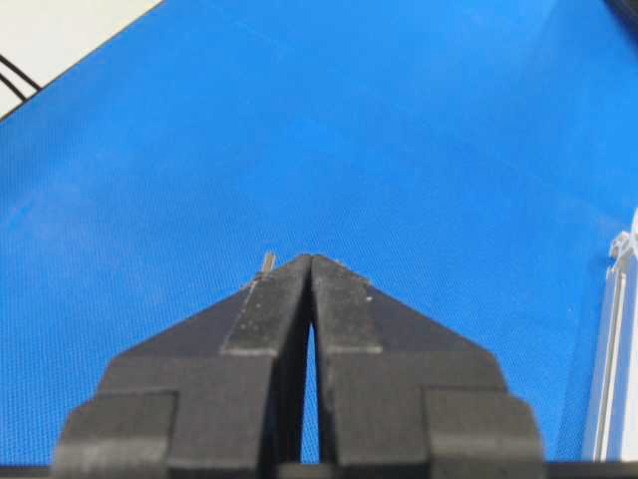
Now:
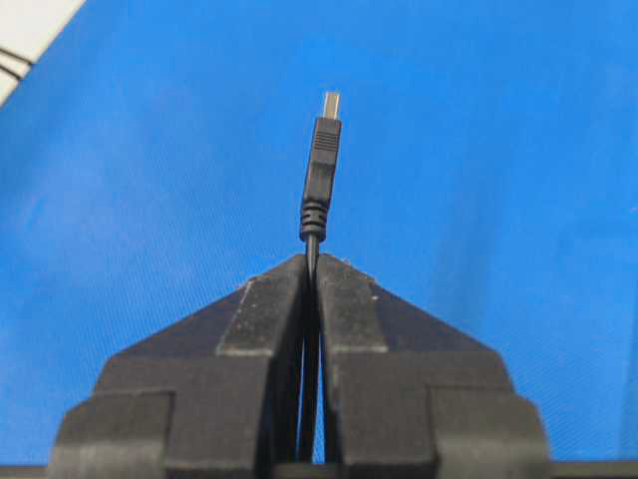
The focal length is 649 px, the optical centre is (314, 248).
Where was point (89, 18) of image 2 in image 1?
[99, 59]
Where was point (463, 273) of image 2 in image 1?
hidden
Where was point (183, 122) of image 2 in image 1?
[174, 161]
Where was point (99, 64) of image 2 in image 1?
[102, 99]
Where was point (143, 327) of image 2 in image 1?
[106, 339]
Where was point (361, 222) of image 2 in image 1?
hidden
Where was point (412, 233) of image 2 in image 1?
hidden
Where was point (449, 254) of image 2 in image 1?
hidden
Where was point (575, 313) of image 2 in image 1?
hidden
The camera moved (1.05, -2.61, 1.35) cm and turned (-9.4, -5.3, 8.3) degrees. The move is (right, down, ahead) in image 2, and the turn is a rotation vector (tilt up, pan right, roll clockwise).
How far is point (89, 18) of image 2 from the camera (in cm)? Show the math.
In image 1: (99, 59)
Lens distortion: small
Corrected for the turn = (99, 59) rotated by (9.4, 5.3, -8.3) degrees = (120, -25)
Shift in y = -25 - 18 = -43 px
Pixels from centre = -25 - 248 = -273 px
Depth = (focal length · move down - pixels from centre · move ahead) / shift = (649 · (-2.61) - (-273) · 1.35) / (-43) = (-1693.89 - (-368.55)) / (-43) = -1325.34 / (-43) = 30.8 cm
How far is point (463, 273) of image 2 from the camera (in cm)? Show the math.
In image 1: hidden, so can't triangulate
Depth by eye ≈ 24.8 cm
